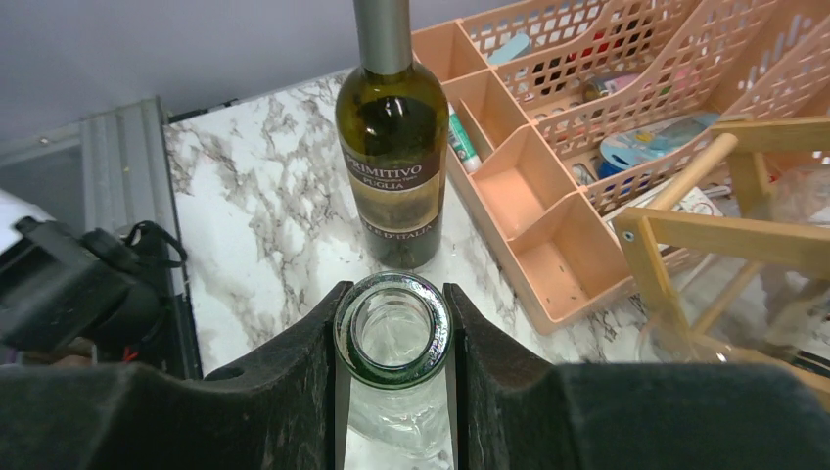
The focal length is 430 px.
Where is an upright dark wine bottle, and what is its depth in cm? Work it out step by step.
Pixel: (391, 166)
Edges: (338, 134), (447, 134)
Size in pixels = 447 - 338 = 109 px
True size ≈ 6.9 cm
Depth = focal length · true size / size in pixels = 430 · 6.9 / 109 = 27.2 cm
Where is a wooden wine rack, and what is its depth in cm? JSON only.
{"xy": [725, 225], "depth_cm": 21.0}
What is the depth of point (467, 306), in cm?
11.8
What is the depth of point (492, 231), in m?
0.407
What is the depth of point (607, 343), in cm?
38.1
